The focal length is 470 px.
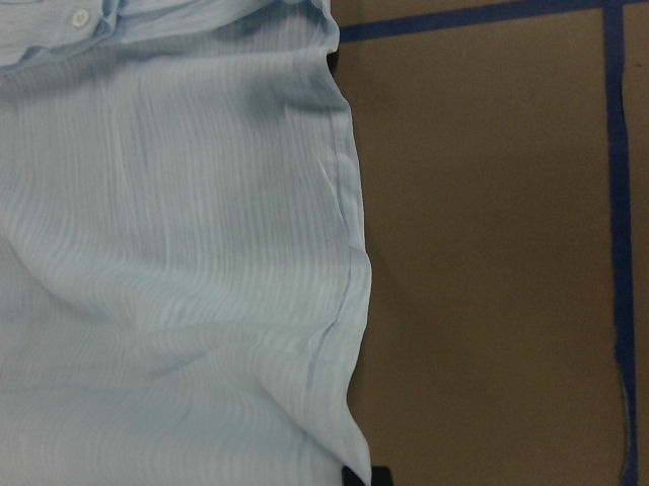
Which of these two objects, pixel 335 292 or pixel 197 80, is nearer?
pixel 335 292

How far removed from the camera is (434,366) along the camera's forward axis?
269mm

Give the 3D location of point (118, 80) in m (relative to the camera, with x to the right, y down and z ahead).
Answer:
(-0.139, -0.108, 0.314)

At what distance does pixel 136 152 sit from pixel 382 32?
175mm

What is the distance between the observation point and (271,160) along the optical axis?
290 millimetres

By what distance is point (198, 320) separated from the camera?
0.981ft

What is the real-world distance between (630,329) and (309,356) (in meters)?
0.171

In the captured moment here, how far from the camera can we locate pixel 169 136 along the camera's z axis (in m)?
0.305

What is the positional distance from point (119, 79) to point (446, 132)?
21.7 cm

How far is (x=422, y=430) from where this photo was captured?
0.270 meters

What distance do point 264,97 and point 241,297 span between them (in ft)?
0.408

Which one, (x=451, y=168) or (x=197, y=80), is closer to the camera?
(x=451, y=168)

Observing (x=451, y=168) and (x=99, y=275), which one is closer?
(x=451, y=168)

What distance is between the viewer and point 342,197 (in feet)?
0.915

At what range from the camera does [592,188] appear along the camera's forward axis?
0.823 feet

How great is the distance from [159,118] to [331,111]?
0.114 m

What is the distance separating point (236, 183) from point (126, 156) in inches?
3.19

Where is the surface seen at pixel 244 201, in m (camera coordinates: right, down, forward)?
(-0.051, -0.025, 0.294)

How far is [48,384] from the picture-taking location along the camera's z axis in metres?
0.322

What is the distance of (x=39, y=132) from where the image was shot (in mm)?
329

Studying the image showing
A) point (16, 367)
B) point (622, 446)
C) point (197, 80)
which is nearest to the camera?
point (622, 446)

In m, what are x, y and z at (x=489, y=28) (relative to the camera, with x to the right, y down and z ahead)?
(0.092, -0.120, 0.264)

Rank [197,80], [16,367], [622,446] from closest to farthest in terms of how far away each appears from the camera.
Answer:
[622,446]
[197,80]
[16,367]
